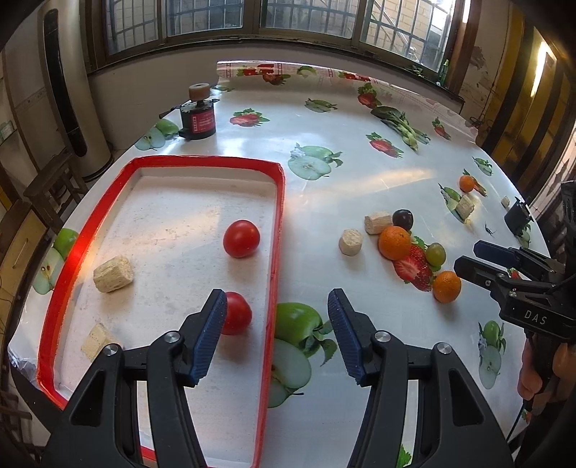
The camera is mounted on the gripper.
What depth would a depth sensor at the camera report for the red-rimmed tray @ column 277, row 216 (inches)? Roughly is fine.
8 in
What depth would a depth sensor at the camera report for point column 292, row 91 (inches)? Roughly is fine.
20 in
What depth would a depth sensor at the camera report for the leafy green vegetable @ column 400, row 126 (inches)? Roughly is fine.
16 in
